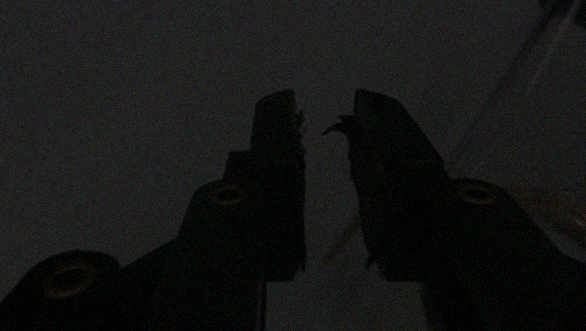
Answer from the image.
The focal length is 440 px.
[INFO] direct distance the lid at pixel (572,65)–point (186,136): 32.0 centimetres
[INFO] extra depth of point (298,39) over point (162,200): 9.0 centimetres
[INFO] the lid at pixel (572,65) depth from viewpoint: 35.9 centimetres
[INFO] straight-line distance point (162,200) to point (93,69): 10.9 centimetres
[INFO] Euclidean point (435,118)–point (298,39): 11.6 centimetres
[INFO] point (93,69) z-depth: 27.8 centimetres
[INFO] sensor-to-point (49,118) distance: 25.2 centimetres
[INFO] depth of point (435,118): 30.3 centimetres
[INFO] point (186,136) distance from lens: 26.1 centimetres
